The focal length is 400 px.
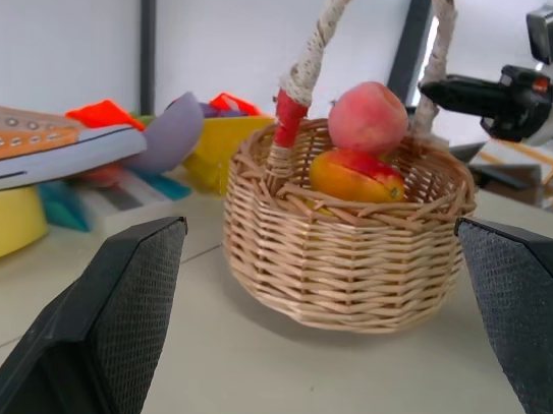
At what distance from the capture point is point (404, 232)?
0.833 feet

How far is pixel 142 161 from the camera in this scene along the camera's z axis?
497 mm

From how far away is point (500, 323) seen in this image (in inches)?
3.29

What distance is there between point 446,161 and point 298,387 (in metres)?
0.222

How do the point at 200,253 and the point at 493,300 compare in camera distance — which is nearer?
the point at 493,300

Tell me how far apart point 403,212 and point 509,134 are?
18.2 cm

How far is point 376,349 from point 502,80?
0.263m

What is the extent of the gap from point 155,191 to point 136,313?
427 millimetres

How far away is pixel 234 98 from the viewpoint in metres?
0.732

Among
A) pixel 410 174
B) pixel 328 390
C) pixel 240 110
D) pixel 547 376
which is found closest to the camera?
pixel 547 376

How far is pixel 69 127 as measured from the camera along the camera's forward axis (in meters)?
0.416

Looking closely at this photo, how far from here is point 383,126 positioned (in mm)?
331

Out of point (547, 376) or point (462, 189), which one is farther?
point (462, 189)

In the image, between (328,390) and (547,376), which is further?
(328,390)

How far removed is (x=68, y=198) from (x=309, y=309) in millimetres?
306

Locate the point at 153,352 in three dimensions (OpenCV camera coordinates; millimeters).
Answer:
(-25, 30, 83)

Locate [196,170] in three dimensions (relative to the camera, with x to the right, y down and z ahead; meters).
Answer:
(-0.113, -0.052, 0.562)

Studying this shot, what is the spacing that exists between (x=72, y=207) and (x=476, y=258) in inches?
17.12

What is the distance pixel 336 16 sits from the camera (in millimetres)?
221

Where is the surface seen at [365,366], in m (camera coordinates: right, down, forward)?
(0.065, 0.118, 0.292)

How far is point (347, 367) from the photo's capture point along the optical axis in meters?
0.290

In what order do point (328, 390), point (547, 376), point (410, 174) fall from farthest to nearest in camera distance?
point (410, 174) → point (328, 390) → point (547, 376)

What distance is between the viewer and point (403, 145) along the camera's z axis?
0.384 meters
